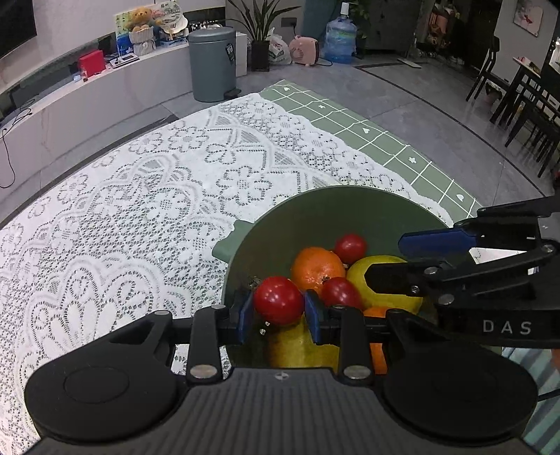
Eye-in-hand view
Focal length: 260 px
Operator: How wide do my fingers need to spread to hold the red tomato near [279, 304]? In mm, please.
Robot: 31 mm wide.
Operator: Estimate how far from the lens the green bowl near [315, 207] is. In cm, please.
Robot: Roughly 20.6 cm from the viewpoint.
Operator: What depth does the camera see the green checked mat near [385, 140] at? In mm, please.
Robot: I'd say 402 mm.
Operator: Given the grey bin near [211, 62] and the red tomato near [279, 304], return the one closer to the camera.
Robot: The red tomato.
